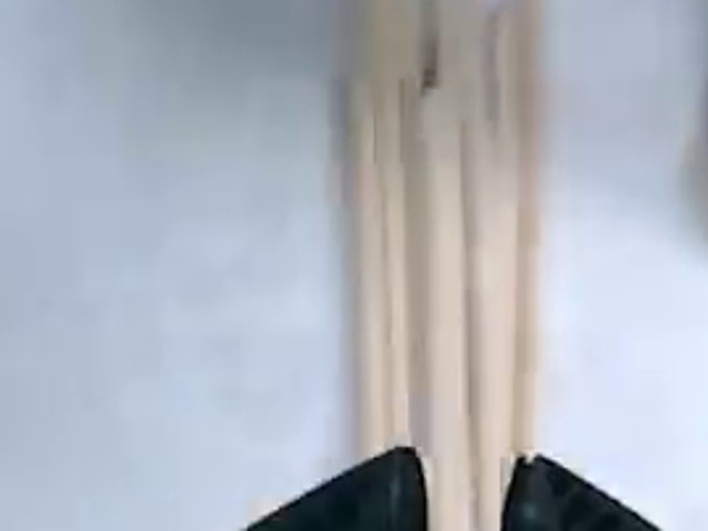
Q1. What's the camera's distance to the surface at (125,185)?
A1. Around 240 mm.

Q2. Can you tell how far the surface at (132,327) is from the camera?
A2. Around 235 mm.

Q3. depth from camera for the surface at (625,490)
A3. Around 235 mm.

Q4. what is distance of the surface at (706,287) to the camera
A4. Around 244 mm.

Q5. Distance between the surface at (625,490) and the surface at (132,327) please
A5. Around 103 mm.

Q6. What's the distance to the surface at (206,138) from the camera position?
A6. Around 243 mm.

